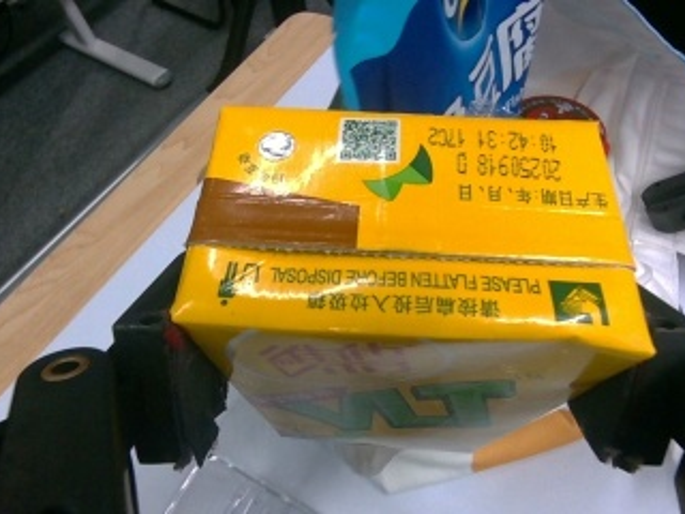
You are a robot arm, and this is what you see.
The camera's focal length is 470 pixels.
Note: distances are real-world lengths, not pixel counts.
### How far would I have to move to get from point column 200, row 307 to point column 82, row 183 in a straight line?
140.3cm

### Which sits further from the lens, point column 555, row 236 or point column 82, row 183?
point column 82, row 183

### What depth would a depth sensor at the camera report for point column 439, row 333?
6.6cm

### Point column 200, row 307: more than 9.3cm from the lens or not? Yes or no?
no

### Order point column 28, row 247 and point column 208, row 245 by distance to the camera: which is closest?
point column 208, row 245

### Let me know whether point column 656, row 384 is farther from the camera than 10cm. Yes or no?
no

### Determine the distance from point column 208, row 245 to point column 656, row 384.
7.3cm

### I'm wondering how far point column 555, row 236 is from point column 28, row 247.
138.4cm

